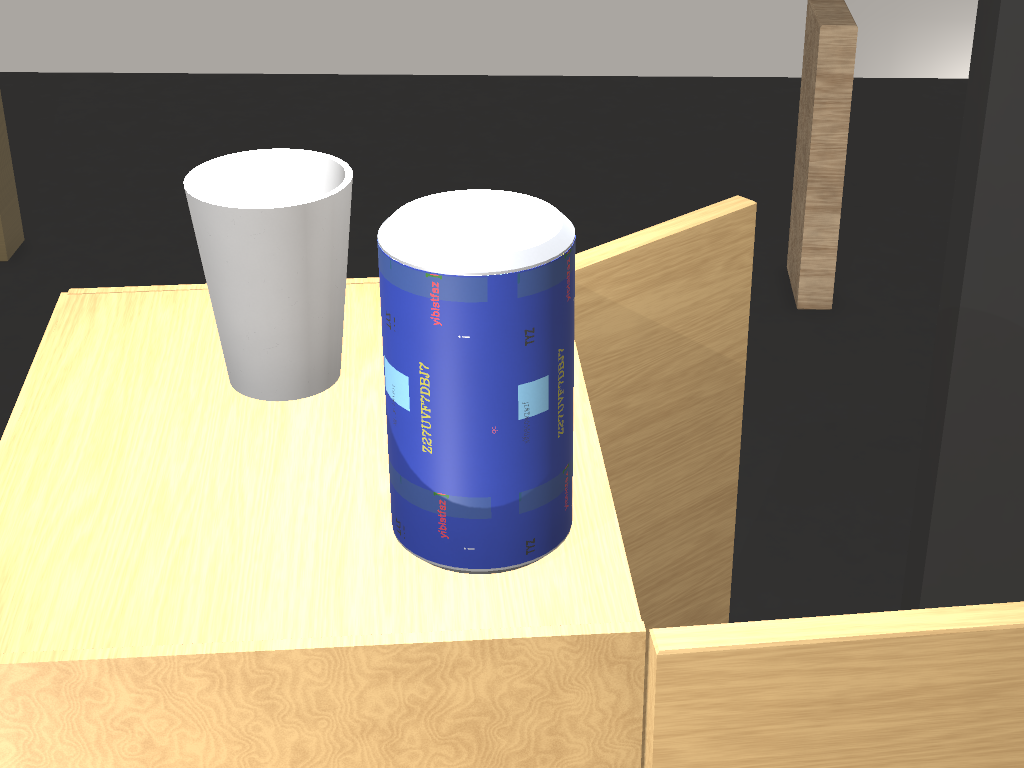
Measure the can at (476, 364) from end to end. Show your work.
True size ≈ 13.3 cm
Edge pixels: (476, 189), (476, 573)
Size in the image = 573 − 189 = 384 px
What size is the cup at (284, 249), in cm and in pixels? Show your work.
True size ≈ 10.7 cm
Edge pixels: (261, 149), (318, 393)
Size in the image = √((318 − 261)² + (393 − 149)²) = 251 px
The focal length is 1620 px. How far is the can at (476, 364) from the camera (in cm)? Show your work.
Depth = focal length × true size / size in the image = 1620 × 13.3 / 384 = 56.1 cm
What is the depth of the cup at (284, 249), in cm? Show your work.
Depth = focal length × true size / size in the image = 1620 × 10.7 / 251 = 69.1 cm
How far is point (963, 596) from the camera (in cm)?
226.8
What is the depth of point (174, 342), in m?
0.74
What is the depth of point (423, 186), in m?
4.39
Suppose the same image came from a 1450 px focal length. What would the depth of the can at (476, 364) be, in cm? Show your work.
Depth = focal length × true size / size in the image = 1450 × 13.3 / 384 = 50.2 cm
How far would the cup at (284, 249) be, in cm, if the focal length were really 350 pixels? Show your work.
Depth = focal length × true size / size in the image = 350 × 10.7 / 251 = 14.9 cm
